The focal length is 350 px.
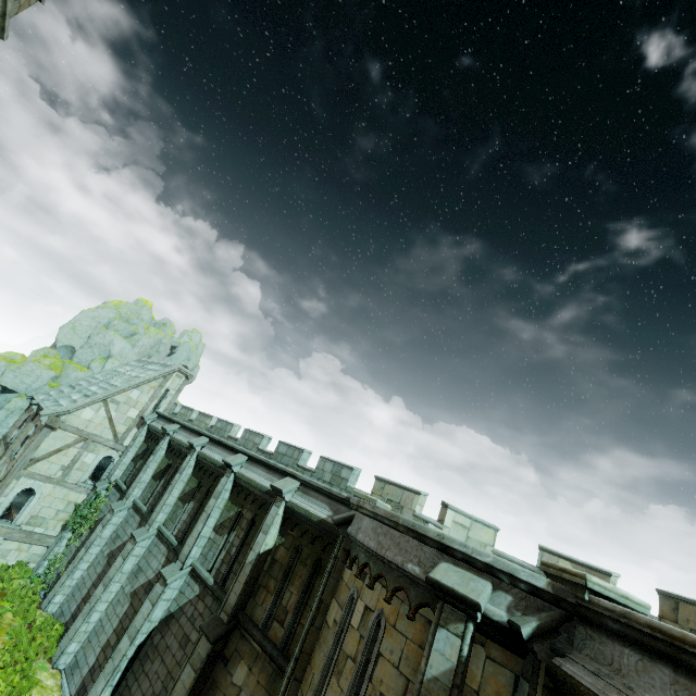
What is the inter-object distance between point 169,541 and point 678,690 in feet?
55.3

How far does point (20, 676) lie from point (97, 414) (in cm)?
1228

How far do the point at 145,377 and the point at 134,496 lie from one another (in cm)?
748

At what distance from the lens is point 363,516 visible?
8172mm

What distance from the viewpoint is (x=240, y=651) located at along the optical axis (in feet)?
34.3

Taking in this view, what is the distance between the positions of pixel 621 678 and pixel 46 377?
131 feet

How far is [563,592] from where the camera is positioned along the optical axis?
4.91 meters

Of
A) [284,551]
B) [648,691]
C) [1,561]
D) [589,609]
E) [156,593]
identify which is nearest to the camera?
[648,691]

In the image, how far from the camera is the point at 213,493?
580 inches

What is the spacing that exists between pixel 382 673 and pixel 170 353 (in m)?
56.3

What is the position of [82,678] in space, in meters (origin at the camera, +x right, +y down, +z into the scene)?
(-9.94, 12.34, 13.01)

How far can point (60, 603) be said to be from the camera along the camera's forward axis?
16.5 metres

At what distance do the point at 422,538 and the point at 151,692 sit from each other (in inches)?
463

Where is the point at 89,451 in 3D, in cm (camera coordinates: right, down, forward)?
(-1552, 624, 2091)

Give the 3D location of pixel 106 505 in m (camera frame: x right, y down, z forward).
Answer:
(-13.98, 9.08, 20.11)

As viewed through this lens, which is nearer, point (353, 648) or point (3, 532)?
point (353, 648)

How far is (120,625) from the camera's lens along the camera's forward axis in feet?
44.8

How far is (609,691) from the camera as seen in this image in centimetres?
395

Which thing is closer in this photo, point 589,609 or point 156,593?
point 589,609

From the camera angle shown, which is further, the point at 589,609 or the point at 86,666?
the point at 86,666

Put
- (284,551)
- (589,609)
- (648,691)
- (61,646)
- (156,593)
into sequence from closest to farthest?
(648,691), (589,609), (284,551), (156,593), (61,646)

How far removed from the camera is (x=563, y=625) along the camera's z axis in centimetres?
485

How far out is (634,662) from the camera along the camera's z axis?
3.93 metres
